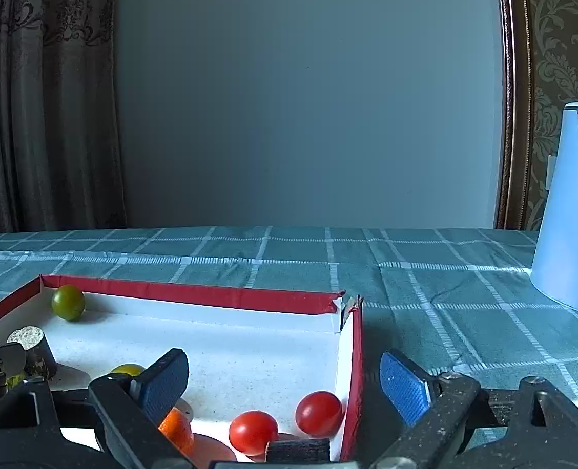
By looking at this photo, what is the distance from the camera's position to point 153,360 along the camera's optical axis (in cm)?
27.4

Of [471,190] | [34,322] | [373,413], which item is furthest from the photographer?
[471,190]

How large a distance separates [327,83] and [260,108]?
0.213 metres

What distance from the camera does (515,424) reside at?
0.061 metres

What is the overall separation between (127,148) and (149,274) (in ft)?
3.268

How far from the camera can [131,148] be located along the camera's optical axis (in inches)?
49.91

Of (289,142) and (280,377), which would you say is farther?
(289,142)

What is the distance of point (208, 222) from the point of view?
49.54 inches

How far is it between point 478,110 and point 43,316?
1.039 meters

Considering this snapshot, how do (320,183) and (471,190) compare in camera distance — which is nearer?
(471,190)

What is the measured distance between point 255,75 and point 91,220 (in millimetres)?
729

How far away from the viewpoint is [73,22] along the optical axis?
97.0 centimetres

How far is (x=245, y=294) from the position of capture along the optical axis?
32.2cm

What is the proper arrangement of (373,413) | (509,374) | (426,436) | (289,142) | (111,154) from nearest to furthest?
(426,436) → (373,413) → (509,374) → (289,142) → (111,154)

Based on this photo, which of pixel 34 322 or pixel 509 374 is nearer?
pixel 509 374

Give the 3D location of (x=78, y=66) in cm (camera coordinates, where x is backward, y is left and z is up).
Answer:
(-104.1, 68.8, 56.8)

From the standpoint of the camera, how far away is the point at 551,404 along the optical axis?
2.65 inches

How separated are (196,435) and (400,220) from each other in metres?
0.952

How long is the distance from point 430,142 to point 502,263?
1.929 feet

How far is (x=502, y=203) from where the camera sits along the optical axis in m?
0.861

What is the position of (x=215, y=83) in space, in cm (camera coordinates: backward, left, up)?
(-111.5, 22.4, 47.3)

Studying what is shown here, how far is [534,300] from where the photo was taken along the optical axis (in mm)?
367

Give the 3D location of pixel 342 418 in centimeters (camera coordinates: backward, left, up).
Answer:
(-20.2, -3.1, -10.6)
